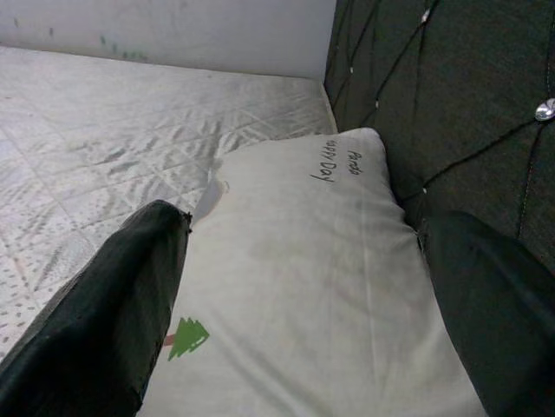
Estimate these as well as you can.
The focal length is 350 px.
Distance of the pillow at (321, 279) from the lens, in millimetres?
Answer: Close to 324 millimetres.
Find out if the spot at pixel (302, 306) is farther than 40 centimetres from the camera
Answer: No.
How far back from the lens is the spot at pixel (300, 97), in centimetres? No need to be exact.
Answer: That's 113 centimetres.
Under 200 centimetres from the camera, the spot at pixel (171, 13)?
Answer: Yes.
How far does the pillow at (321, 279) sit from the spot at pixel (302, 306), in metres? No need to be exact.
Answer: The distance is about 0.03 metres.
